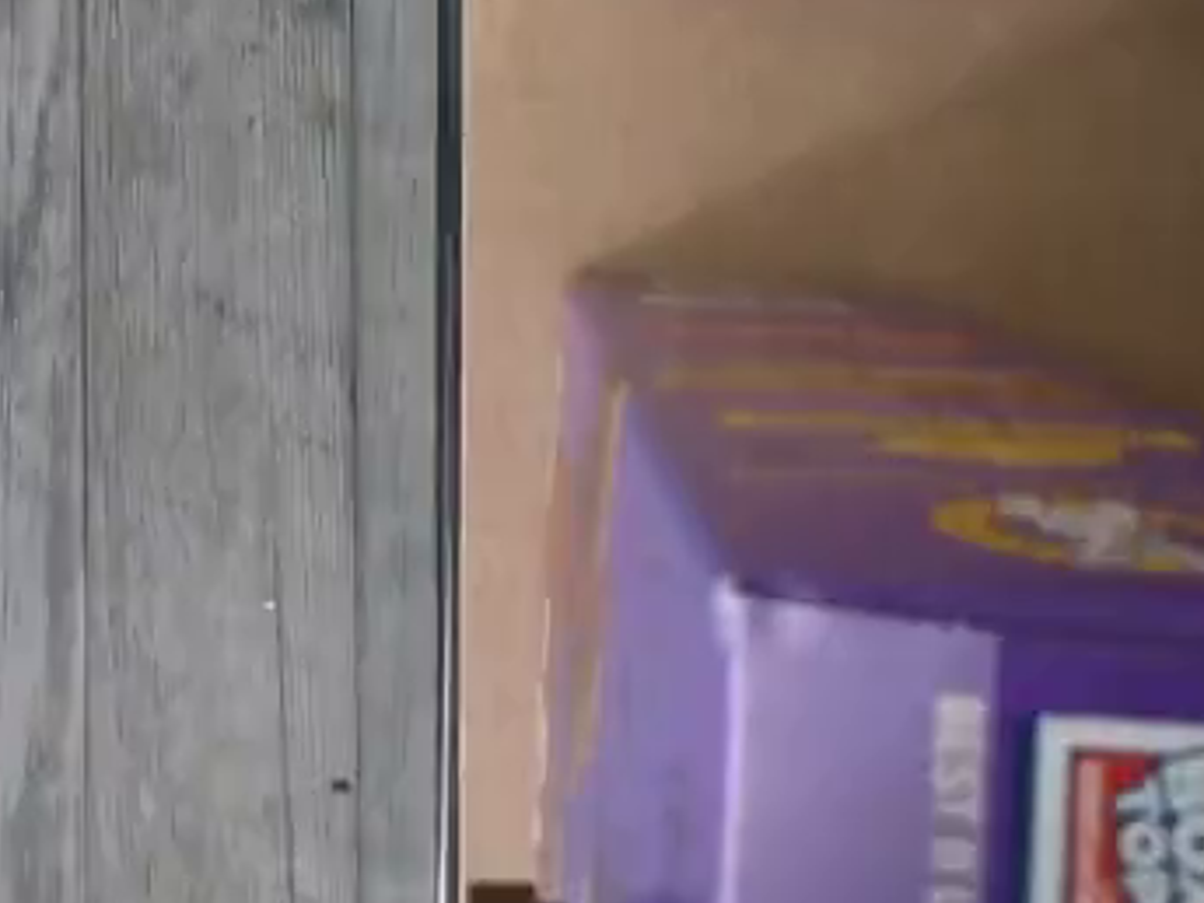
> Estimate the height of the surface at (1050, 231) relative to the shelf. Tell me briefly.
Its height is 0.0 centimetres.
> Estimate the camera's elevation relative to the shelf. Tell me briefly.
It's 30.1 centimetres up.
